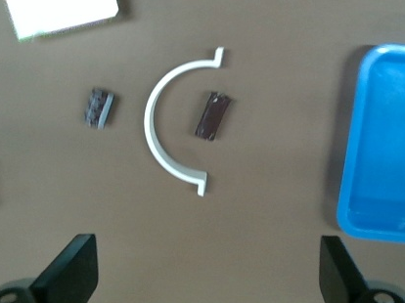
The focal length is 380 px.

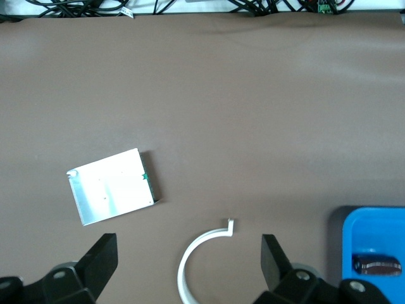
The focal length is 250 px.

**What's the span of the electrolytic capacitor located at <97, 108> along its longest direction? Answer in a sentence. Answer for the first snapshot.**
The span of the electrolytic capacitor located at <97, 108> along its longest direction is 5.2 cm.

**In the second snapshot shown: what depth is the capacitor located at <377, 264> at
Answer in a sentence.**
The photo places the capacitor located at <377, 264> at a depth of 38.9 cm.

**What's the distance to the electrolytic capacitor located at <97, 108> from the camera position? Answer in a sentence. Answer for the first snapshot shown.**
Measured from the camera, the electrolytic capacitor located at <97, 108> is 49.2 cm away.

